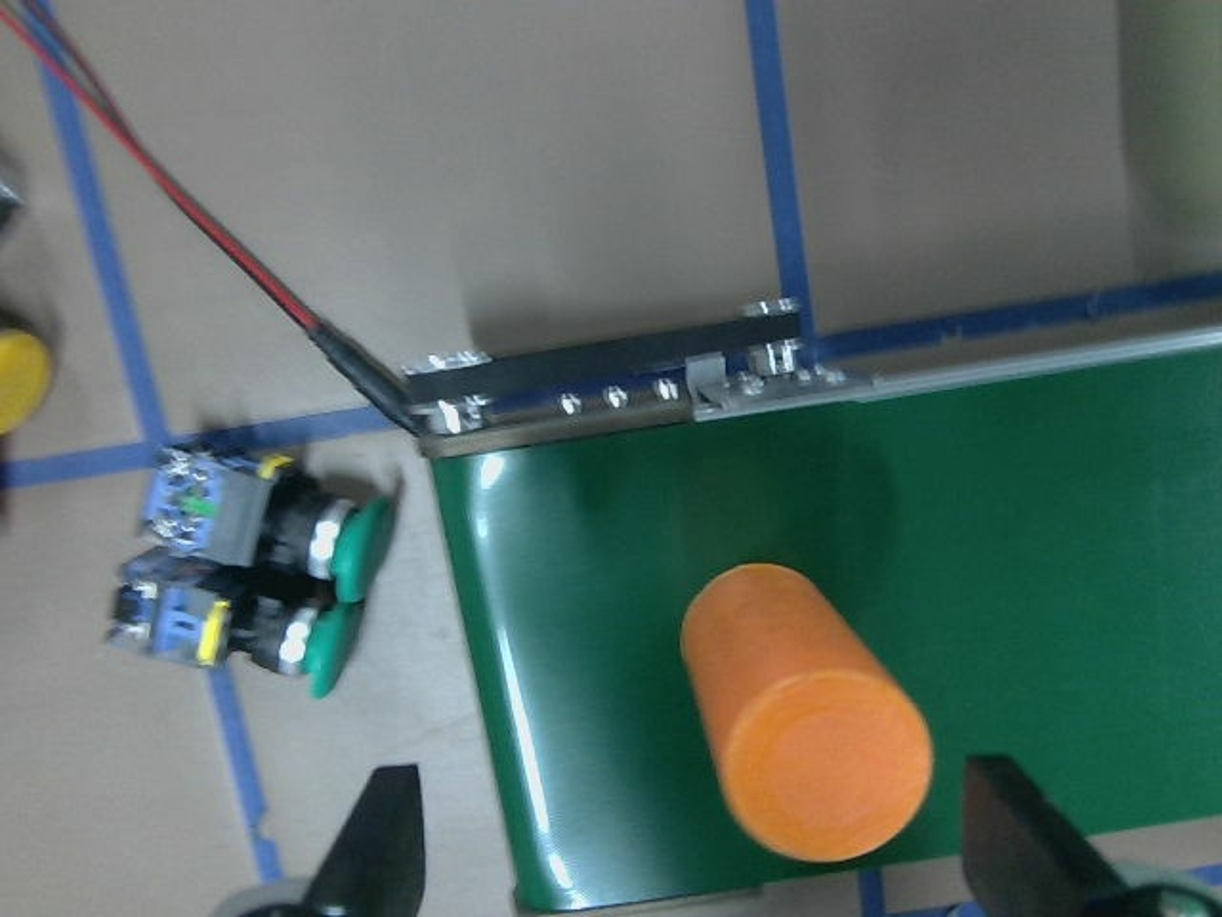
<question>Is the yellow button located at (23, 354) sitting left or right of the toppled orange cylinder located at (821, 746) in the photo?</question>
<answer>Left</answer>
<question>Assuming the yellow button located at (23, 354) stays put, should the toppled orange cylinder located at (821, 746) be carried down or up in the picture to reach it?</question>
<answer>Up</answer>
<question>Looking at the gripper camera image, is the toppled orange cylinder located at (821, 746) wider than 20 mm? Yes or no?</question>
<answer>Yes</answer>
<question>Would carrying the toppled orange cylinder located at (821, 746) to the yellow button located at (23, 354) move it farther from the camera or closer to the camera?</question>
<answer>Farther</answer>
